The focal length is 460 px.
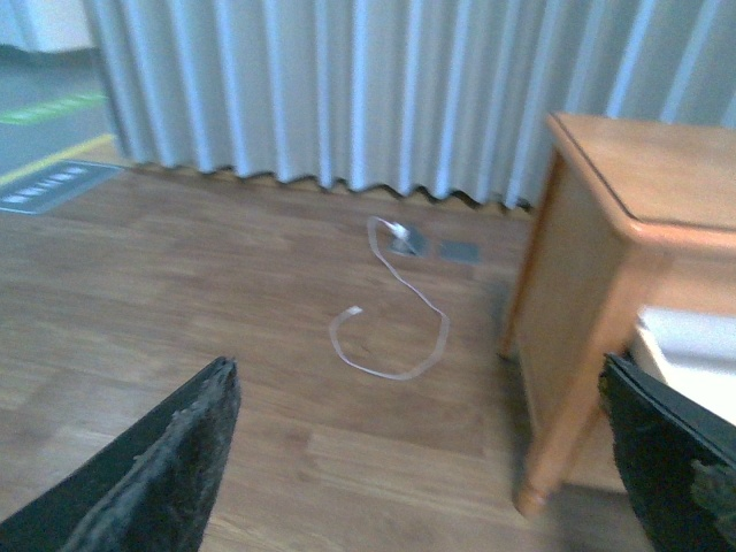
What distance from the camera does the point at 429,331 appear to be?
1075mm

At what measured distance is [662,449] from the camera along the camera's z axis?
7.8 centimetres

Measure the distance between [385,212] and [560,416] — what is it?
1153mm

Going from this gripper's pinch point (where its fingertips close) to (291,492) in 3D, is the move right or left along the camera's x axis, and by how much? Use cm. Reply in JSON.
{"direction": "left", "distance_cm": 13.0}

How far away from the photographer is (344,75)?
149.9 centimetres

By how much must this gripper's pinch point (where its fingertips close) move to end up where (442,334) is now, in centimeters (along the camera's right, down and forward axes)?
(16.4, 9.8, 96.7)

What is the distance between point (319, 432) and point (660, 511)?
79.3cm

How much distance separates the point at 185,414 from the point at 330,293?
1110 mm

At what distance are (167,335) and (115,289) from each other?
265 mm

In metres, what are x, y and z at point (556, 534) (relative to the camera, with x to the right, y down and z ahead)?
(0.280, 0.373, 0.675)

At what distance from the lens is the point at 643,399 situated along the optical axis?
0.084 m

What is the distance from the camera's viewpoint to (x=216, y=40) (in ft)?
4.936

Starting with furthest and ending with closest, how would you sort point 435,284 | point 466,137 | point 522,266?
1. point 466,137
2. point 435,284
3. point 522,266

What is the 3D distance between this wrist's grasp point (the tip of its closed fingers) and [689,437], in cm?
5.2

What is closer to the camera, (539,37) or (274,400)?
(274,400)

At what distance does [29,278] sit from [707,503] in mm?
1481

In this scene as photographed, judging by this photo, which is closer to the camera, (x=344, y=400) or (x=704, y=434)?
(x=704, y=434)

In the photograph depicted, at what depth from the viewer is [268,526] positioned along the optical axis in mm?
679

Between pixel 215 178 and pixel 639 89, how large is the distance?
1501 mm

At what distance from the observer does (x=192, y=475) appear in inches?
3.16

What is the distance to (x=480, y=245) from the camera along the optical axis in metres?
1.431

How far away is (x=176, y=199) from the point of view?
165.4 cm

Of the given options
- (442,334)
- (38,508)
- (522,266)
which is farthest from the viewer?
(442,334)

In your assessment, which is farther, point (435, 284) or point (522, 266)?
point (435, 284)

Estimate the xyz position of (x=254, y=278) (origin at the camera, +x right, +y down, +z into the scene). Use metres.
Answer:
(-0.303, -0.010, 1.231)

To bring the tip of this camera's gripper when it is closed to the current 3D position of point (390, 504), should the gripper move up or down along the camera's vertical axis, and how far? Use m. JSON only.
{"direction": "down", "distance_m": 0.325}

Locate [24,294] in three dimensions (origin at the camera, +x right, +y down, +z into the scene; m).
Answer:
(-0.864, 0.031, 1.145)
